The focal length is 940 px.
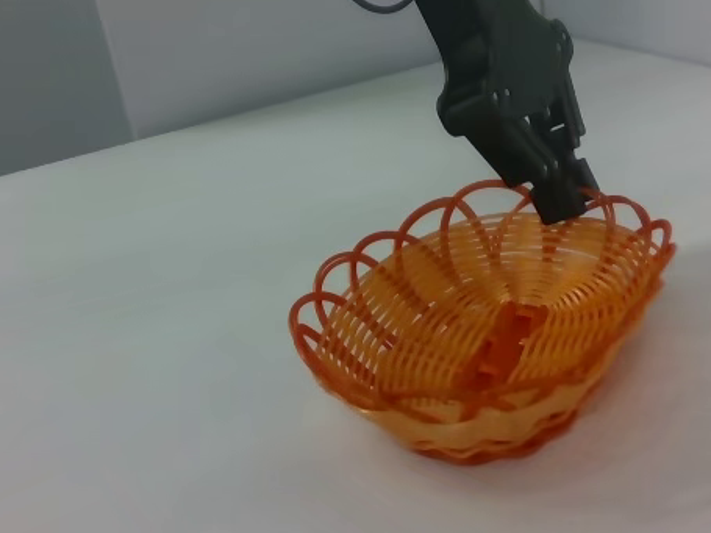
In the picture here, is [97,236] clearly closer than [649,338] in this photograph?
No

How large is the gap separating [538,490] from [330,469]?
0.07 meters

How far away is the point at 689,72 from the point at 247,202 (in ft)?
1.11

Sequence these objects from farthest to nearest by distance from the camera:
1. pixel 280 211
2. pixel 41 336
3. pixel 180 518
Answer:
pixel 280 211 > pixel 41 336 > pixel 180 518

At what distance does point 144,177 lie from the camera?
0.69m

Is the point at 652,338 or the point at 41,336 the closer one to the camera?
the point at 652,338

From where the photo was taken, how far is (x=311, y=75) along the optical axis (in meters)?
0.84

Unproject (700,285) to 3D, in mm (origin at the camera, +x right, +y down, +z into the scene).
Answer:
(147, 8, 414)

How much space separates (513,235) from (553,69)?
0.07m

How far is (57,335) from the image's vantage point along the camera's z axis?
0.47m

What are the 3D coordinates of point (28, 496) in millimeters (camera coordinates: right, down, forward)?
(-121, 85, 350)

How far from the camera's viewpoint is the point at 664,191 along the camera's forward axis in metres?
0.51

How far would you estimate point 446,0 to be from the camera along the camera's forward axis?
0.37 meters

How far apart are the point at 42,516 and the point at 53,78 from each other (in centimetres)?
84.5

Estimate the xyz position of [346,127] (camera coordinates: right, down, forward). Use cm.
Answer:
(-0.7, -10.7, 72.6)

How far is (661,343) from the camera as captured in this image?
378 millimetres

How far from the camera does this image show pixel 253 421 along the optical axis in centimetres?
37.1

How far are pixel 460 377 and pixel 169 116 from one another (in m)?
0.52

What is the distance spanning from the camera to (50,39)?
3.513 feet

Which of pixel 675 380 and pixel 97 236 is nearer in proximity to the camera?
pixel 675 380

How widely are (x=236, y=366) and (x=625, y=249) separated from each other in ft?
0.56

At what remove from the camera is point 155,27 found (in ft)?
2.56

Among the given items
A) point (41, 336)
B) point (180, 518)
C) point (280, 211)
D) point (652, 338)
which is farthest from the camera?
point (280, 211)
